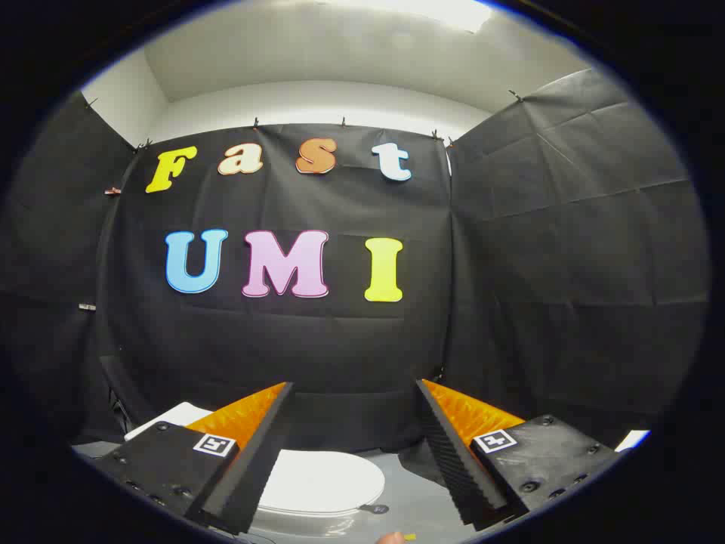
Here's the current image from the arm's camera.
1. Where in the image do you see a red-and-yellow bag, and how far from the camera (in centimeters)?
This photo doesn't show any red-and-yellow bag.
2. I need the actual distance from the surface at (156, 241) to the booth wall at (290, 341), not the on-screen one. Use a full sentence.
As the crow flies, the surface at (156, 241) to the booth wall at (290, 341) is 87 centimetres.
